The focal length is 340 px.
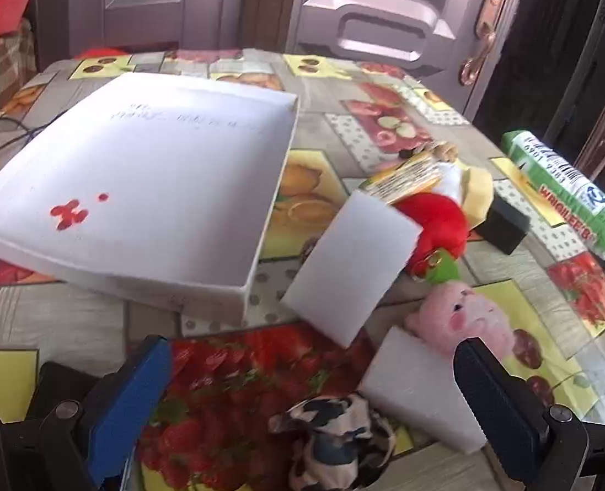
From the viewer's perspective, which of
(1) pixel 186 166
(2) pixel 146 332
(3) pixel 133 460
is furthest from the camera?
(1) pixel 186 166

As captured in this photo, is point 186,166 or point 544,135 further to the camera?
point 544,135

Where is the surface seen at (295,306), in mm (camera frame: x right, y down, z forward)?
(-4, 39, 215)

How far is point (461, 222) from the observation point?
0.808 feet

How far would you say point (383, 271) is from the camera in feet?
0.666

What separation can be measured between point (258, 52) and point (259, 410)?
2.170ft

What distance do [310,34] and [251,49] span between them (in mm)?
315

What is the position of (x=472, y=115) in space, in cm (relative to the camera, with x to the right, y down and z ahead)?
(65.5, -50.3, 113.0)

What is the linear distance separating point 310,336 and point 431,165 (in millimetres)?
173

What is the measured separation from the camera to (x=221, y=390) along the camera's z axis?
183mm

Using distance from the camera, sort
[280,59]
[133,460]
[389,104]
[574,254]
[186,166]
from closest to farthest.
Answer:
[133,460] < [186,166] < [574,254] < [389,104] < [280,59]

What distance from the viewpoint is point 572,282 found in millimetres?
311

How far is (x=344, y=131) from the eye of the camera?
442mm

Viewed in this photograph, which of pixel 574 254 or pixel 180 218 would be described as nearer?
pixel 180 218

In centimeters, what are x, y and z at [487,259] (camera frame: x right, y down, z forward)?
(18.9, 1.4, 31.3)

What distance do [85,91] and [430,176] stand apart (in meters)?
0.504

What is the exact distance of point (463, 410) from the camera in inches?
6.72

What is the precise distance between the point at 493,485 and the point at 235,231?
0.881 feet

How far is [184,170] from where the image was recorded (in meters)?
0.312

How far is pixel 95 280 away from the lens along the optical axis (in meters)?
0.187

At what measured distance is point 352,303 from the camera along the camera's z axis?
0.676 feet

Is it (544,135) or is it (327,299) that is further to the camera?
(544,135)

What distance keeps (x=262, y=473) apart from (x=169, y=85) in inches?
17.25
